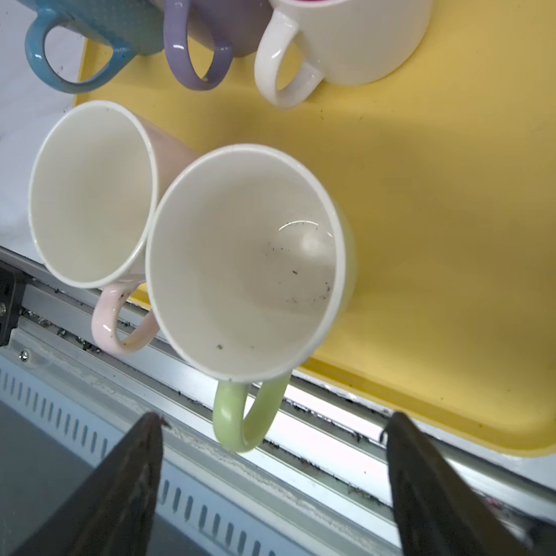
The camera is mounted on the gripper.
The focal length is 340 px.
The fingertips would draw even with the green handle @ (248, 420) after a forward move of 3.6cm.
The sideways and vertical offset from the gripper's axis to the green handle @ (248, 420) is 0.8cm to the left and 4.4cm down.
